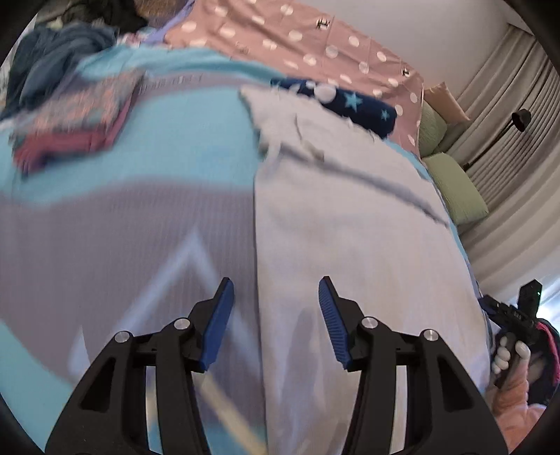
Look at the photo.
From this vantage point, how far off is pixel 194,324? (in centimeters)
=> It's 7.6cm away.
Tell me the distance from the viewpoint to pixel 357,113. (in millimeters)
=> Looks like 478mm.
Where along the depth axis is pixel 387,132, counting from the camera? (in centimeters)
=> I'd estimate 49.3cm.
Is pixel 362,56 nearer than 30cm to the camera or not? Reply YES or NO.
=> NO
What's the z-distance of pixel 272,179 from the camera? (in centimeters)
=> Maybe 18.7cm.
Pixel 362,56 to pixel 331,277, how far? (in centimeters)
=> Best guess: 125.5cm.
